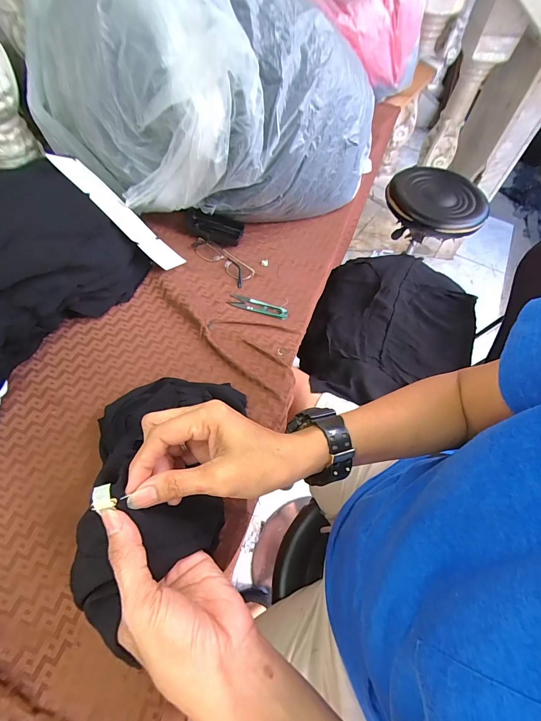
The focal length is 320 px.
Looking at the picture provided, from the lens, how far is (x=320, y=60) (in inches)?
18.99

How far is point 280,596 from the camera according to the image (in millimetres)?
473

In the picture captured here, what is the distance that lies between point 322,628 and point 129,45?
0.77 meters

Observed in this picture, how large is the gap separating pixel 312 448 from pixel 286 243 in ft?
1.55

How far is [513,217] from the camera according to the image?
5.800 ft

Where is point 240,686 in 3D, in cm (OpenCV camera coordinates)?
(-1.7, 18.5, 17.5)

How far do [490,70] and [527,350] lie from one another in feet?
4.47

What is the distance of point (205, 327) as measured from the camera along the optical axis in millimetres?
495

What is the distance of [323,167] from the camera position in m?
0.57

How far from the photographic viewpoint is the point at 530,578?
0.576 ft

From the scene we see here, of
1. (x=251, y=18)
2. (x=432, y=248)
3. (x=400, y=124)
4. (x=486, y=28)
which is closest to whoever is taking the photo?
(x=251, y=18)

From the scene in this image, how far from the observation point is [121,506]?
0.21 metres

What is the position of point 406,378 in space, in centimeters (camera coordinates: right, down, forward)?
(25.3, 3.5, 58.6)

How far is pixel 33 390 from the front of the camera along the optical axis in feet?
1.43

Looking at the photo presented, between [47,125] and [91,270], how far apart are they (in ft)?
1.08

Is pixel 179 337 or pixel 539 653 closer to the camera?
pixel 539 653

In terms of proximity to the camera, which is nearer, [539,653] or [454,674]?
[539,653]

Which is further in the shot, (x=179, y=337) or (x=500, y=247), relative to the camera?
(x=500, y=247)

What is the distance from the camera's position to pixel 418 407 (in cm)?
30.8

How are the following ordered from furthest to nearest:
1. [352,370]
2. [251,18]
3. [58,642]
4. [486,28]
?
[486,28]
[352,370]
[251,18]
[58,642]

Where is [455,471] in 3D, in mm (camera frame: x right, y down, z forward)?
(154, 93, 259)

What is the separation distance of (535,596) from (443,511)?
86 mm

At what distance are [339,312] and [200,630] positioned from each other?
0.60 meters
